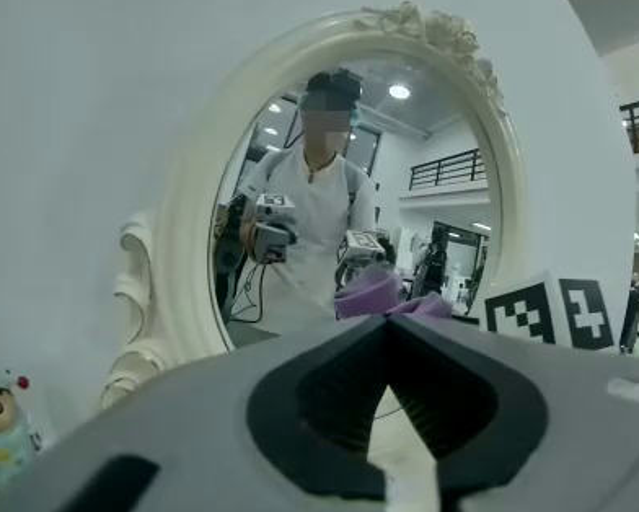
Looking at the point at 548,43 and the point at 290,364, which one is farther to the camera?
the point at 548,43

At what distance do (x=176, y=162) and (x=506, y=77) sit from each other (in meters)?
0.557

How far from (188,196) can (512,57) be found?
0.630 meters

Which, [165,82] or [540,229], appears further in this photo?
[540,229]

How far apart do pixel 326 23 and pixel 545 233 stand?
55.5 centimetres

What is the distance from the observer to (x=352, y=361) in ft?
0.296

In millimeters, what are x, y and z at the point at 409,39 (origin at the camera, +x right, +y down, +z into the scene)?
(116, -305, 248)

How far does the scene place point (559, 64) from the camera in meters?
0.349

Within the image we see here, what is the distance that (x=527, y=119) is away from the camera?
325 millimetres

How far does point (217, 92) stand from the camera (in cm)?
22.8

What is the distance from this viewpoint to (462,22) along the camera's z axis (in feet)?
0.759

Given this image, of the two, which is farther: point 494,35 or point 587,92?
point 587,92

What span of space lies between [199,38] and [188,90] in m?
0.067

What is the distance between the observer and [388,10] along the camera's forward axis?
0.223 metres

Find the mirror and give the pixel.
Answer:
(186,209)

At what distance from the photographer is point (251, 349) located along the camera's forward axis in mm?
92

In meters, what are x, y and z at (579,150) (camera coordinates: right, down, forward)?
(0.718, -0.261, 0.403)

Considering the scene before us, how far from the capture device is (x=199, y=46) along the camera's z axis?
21.1 centimetres
